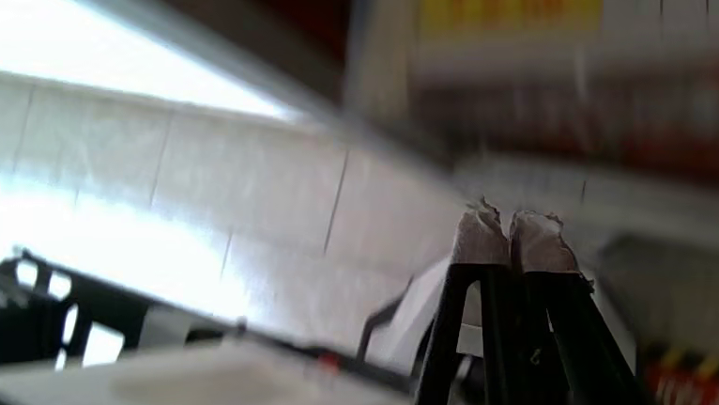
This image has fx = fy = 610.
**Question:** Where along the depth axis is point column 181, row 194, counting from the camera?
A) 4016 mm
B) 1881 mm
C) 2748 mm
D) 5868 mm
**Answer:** B

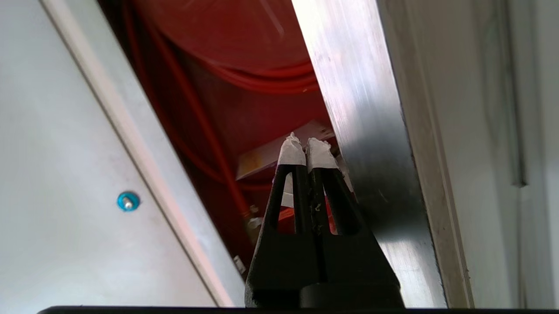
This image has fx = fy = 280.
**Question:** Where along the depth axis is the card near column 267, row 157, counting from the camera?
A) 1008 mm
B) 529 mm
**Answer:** B

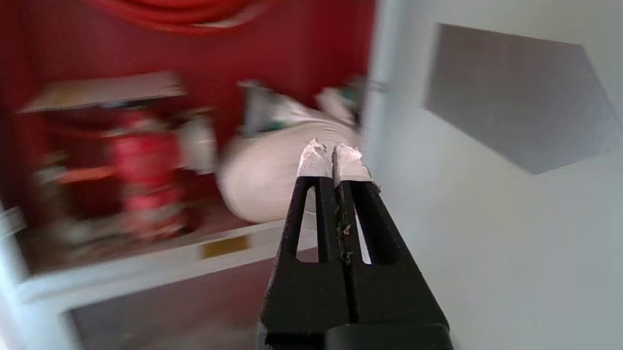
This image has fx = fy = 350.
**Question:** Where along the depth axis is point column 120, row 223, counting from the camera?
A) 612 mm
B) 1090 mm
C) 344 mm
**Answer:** A

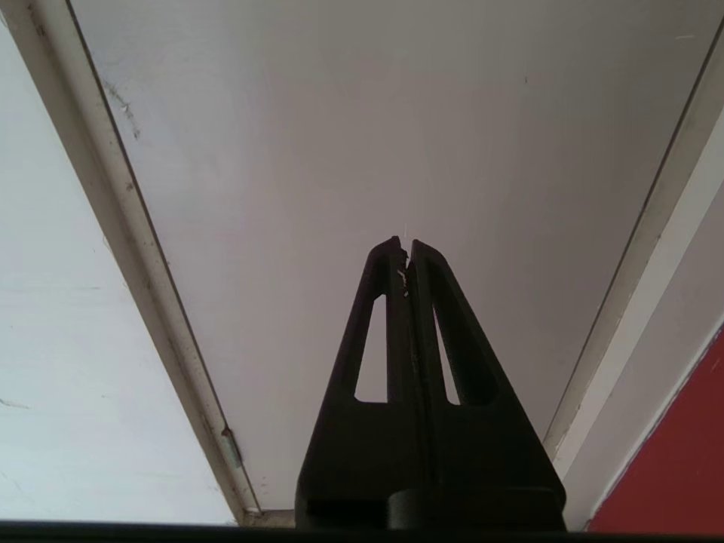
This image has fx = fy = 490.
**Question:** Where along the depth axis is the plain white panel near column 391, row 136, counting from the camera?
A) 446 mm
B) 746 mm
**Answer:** A

